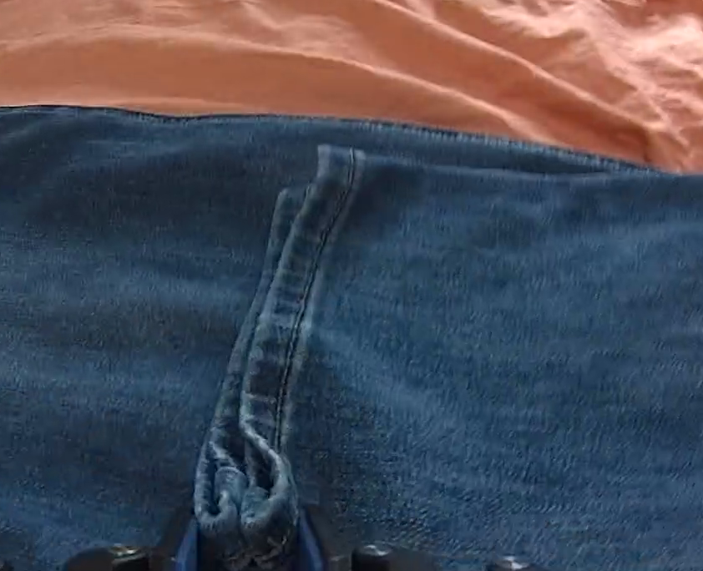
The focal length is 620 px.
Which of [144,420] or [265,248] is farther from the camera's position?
[265,248]

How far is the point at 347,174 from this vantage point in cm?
23.9

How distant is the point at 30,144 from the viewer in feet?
0.948

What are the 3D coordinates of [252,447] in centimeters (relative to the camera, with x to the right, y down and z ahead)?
(-2.6, 4.2, 15.7)

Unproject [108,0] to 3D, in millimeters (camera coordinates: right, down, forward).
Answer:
(-216, -279, 514)

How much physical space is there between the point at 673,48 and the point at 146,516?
1.446 ft

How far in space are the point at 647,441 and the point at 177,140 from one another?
0.232 m

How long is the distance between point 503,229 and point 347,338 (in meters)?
0.079

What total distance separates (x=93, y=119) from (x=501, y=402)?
9.73 inches

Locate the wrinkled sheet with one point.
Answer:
(506, 20)

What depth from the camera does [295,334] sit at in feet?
0.631

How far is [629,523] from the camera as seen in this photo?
0.147 meters

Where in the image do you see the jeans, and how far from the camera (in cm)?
(589, 395), 17.8 cm

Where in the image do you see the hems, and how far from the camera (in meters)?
(280, 327), 0.194 meters

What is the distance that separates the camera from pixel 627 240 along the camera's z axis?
0.225 m

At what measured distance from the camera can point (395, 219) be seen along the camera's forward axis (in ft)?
0.763

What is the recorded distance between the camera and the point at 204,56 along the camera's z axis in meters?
0.354

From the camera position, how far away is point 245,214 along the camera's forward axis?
0.793ft

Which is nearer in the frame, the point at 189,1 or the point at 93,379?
the point at 93,379

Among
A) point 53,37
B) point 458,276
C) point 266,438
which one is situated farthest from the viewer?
point 53,37
